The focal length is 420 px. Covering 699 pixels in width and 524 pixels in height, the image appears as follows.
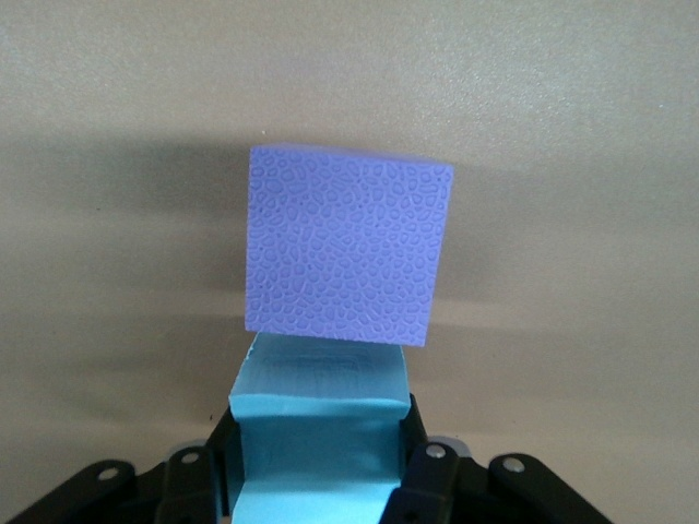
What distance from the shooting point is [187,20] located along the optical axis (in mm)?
163

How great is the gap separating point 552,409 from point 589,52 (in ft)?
0.548

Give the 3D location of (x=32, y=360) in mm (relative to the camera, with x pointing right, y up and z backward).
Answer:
(-160, -49, -209)

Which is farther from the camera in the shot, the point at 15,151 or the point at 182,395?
the point at 182,395

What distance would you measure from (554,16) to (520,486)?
166 mm

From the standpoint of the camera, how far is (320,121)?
17.5 cm

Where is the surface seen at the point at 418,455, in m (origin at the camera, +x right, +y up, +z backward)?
(0.018, -0.052, -0.114)

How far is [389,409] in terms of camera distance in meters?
0.128

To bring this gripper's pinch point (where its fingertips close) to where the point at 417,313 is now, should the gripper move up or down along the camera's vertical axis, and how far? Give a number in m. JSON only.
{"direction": "up", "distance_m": 0.044}

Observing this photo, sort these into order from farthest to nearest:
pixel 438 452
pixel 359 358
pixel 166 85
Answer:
pixel 166 85
pixel 359 358
pixel 438 452

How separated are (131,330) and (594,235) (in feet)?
0.725

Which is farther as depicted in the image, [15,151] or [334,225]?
[15,151]

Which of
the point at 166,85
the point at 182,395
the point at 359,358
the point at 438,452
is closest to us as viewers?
the point at 438,452

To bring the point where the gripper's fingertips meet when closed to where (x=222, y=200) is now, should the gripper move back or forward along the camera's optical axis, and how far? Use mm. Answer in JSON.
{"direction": "forward", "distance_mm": 20}

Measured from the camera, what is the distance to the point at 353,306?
13.2 centimetres

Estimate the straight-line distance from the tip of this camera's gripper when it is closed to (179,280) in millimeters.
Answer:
92

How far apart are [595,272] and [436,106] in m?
0.106

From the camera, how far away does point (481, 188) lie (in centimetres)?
18.3

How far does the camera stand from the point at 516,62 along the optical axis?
0.167 metres

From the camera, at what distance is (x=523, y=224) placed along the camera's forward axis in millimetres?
187

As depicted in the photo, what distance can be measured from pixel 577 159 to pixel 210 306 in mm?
176

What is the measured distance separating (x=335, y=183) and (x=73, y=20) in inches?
5.25

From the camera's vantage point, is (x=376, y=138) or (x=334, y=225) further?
(x=376, y=138)

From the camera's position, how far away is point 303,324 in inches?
5.29

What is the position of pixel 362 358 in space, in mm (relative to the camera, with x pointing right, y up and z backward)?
(3, -33, -146)

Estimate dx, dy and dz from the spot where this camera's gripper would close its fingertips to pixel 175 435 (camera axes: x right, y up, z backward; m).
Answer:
(-0.083, -0.031, -0.058)

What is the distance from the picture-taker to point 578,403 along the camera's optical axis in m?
0.215
